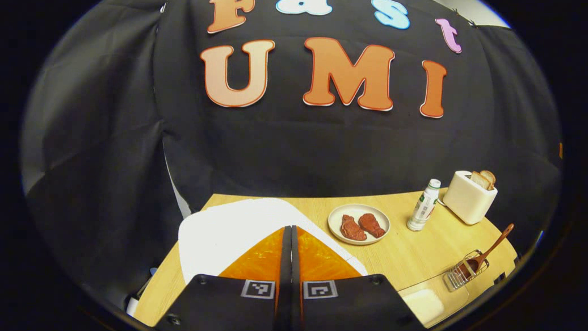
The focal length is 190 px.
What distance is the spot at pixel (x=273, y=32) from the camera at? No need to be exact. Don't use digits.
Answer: Five hundred three millimetres
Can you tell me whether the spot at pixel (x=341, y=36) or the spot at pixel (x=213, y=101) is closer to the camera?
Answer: The spot at pixel (x=341, y=36)
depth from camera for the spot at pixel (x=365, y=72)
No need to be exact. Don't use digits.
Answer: Five hundred fifty-five millimetres
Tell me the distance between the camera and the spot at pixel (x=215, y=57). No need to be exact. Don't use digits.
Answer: Five hundred fifty-six millimetres
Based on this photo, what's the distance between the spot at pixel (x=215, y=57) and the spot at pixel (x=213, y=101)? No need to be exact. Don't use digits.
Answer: Two hundred sixteen millimetres
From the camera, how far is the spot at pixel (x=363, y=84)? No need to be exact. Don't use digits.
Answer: Five hundred eighty millimetres
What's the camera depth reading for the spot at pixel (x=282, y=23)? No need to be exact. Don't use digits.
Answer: Four hundred eighty-four millimetres
